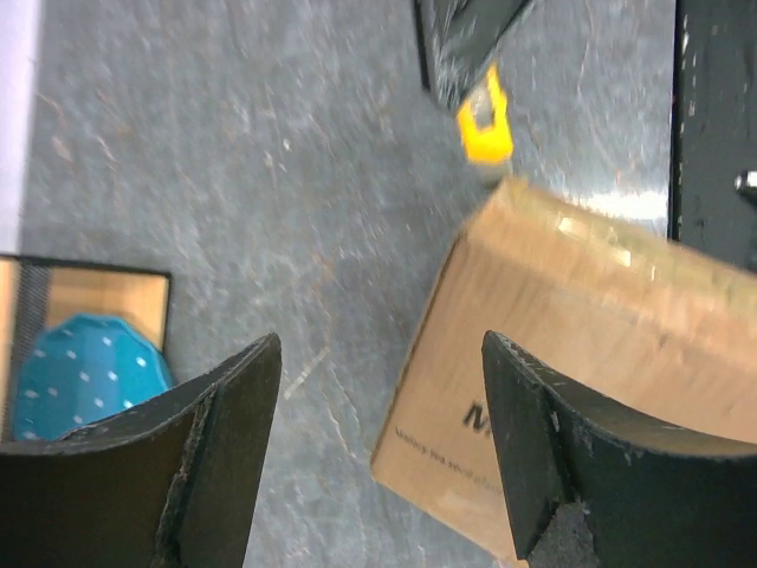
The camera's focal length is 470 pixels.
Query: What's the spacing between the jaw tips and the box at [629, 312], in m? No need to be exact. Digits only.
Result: 0.11
